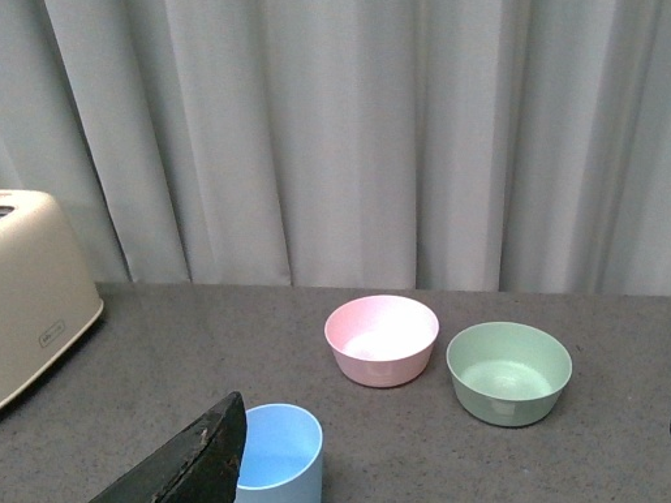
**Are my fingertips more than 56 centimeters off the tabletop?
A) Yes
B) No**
B

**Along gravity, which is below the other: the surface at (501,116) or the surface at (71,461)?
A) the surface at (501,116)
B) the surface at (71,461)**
B

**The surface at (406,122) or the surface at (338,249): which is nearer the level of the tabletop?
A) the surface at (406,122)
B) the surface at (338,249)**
B

